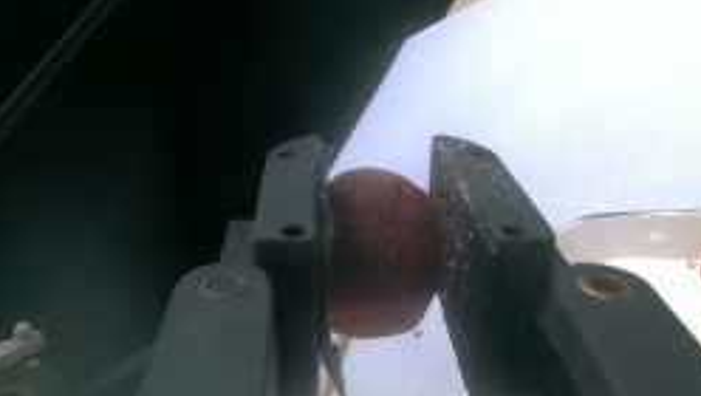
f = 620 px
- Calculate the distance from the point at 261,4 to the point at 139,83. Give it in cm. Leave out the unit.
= 32.6
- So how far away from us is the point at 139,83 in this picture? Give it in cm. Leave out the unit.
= 121.5
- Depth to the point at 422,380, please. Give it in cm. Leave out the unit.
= 28.5
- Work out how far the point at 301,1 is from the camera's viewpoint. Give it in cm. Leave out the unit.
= 136.9
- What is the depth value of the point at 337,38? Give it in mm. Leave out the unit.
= 1398
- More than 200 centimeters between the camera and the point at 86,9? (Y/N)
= N
